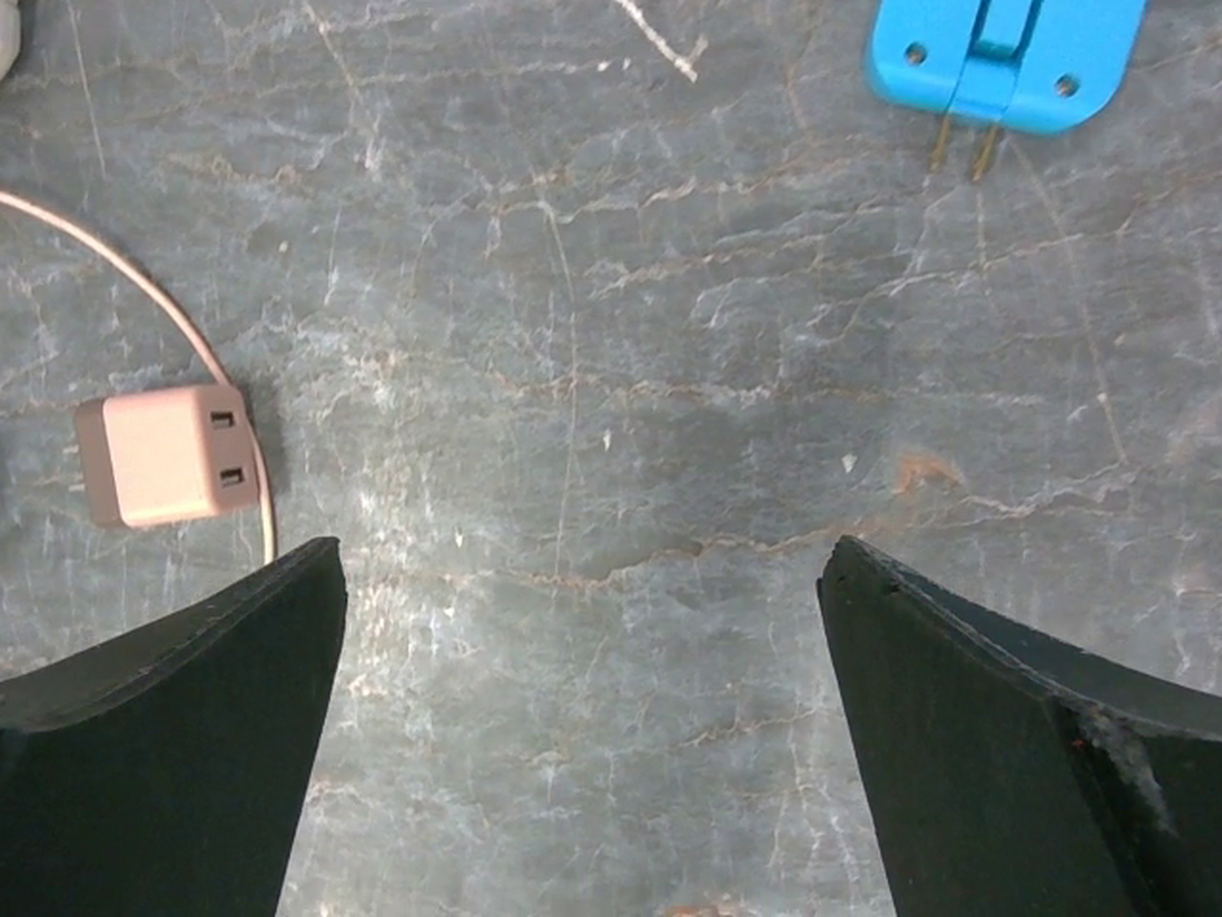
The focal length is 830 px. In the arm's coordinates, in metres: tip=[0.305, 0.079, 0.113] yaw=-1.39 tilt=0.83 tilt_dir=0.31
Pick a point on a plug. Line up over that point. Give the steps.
Plug: pixel (165, 440)
Going straight down, the gripper lands at: (634, 492)
Gap right in the picture ≈ -0.138 m
Gap up in the picture ≈ 0.016 m
Picture right, in the arm's axes = (cos(yaw), sin(yaw)) = (cos(-1.39), sin(-1.39)) = (0.180, -0.984)
Picture up, in the arm's axes = (-sin(yaw), cos(yaw)) = (0.984, 0.180)
Move = gap right · picture right + gap up · picture up = -0.138 · (0.180, -0.984) + 0.016 · (0.984, 0.180) = (-0.009, 0.139) m
New position = tip + move = (0.305, 0.079) + (-0.009, 0.139) = (0.296, 0.218) m
Distance to move = √((-0.009)² + 0.139²) = 0.139 m
Already lined up (within 0.02 m)? 0.139 ≥ 0.02, so no
